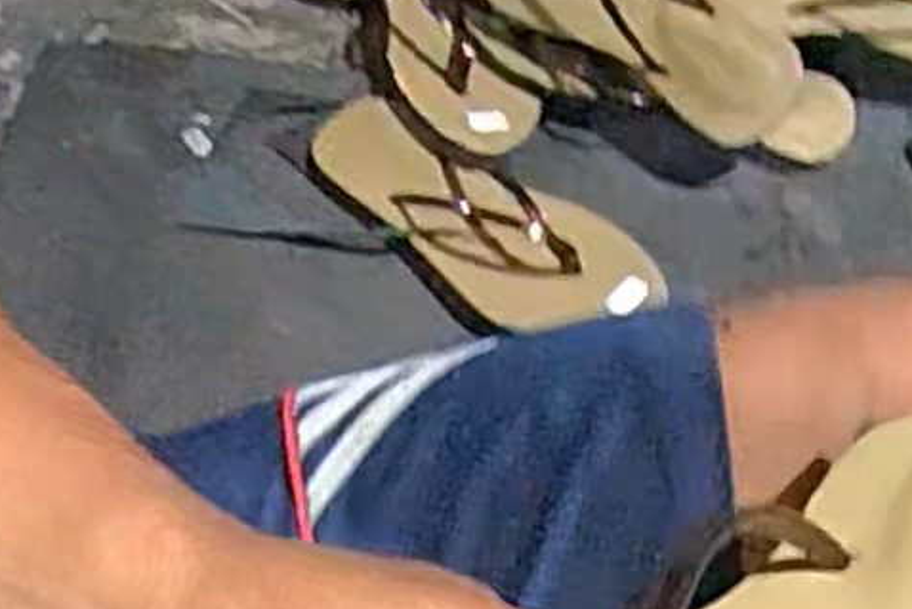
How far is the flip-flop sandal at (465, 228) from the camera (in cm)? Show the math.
Edges: (317, 128), (659, 308)
Physical size ≈ 22.3 cm
Size in pixels = √((659 − 317)² + (308 − 128)²) = 386 px
Focal length ≈ 1280 px
Distance = focal length × physical size ÷ size in pixels = 1280 × 22.3 ÷ 386 = 73.9 cm
